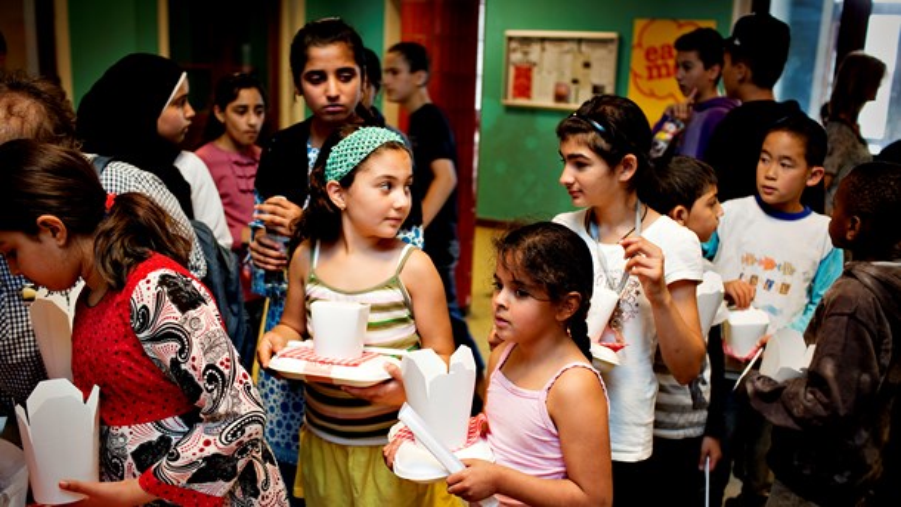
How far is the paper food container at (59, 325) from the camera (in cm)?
145.6
